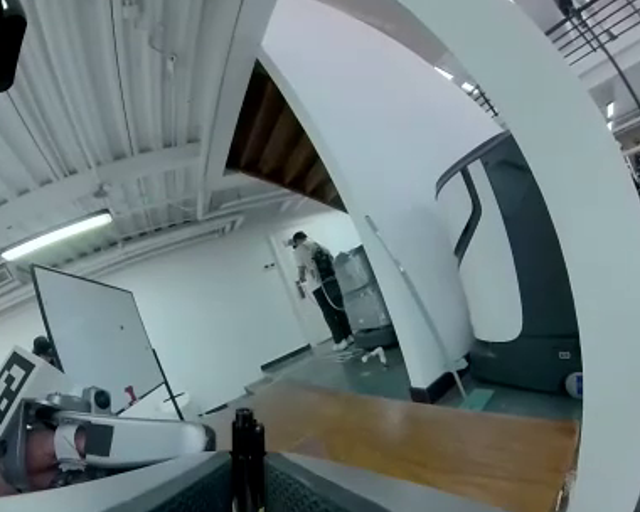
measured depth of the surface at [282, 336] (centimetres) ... 369
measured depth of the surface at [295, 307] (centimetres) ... 394
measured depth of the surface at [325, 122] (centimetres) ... 146
